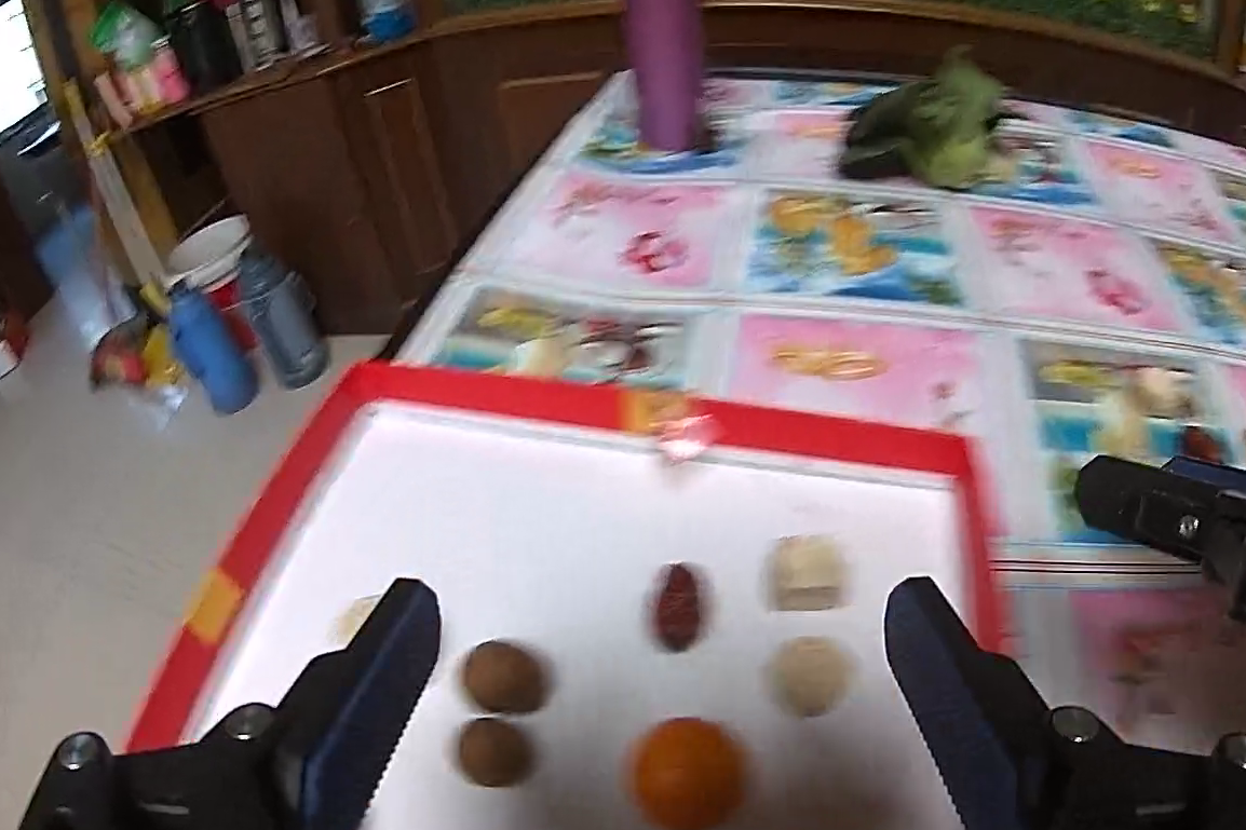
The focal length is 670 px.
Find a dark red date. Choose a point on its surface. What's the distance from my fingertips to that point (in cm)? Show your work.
Where the fingertips would meet: pixel (657, 586), depth ~ 13.1 cm
Dark red date: pixel (680, 621), depth ~ 19.6 cm
Forward = object depth - fingertip depth = 19.6 - 13.1 = 6.5 cm
Right of the fingertips ~ 0.7 cm
Down from the fingertips ~ 2.8 cm
Straight-line distance = sqrt(forward**2 + right**2 + down**2) = sqrt(6.5**2 + 0.7**2 + 2.8**2) = 7.1 cm
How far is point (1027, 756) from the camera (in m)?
0.064
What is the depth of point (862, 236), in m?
0.382
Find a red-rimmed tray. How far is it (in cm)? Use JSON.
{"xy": [280, 512], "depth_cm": 22.4}
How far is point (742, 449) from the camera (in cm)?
25.4
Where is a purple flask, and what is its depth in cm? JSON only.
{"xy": [659, 27], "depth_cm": 42.5}
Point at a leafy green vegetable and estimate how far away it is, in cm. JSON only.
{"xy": [937, 130], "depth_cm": 38.7}
